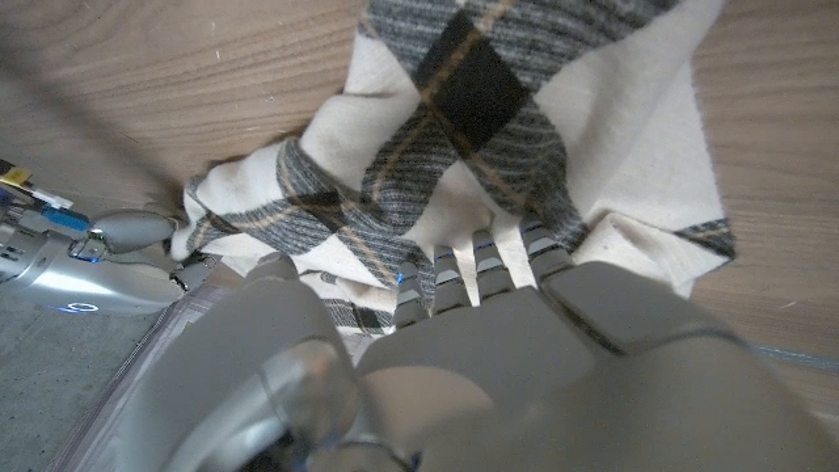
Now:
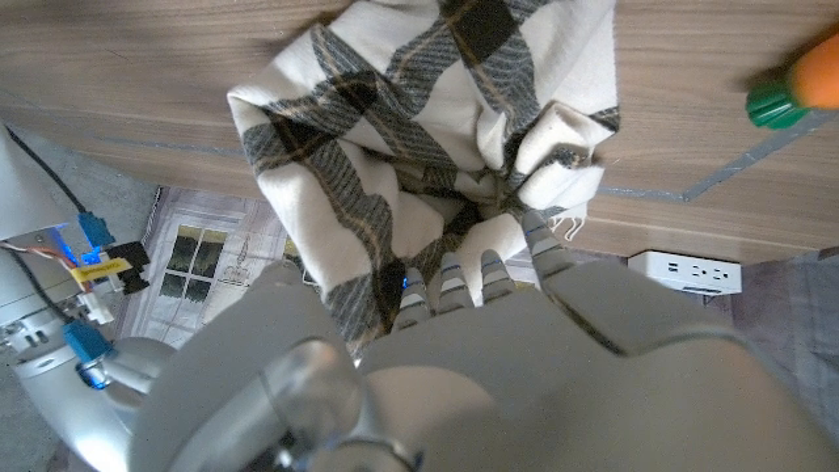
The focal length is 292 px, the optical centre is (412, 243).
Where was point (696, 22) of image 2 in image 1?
out of view
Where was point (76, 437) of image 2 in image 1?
out of view
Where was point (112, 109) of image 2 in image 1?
[135, 200]
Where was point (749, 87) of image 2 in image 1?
out of view
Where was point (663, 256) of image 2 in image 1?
out of view
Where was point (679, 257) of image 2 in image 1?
out of view
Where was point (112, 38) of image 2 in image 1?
[118, 124]
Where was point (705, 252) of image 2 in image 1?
out of view
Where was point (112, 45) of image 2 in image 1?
[120, 131]
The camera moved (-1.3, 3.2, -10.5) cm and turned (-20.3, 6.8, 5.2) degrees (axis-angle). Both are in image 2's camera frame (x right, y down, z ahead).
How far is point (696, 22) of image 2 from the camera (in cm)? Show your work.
Same point in image 1: out of view, so can't triangulate
Estimated depth ≈ 17.0 cm
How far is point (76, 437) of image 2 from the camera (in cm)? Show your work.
Same point in image 1: out of view, so can't triangulate
Estimated depth ≈ 20.3 cm
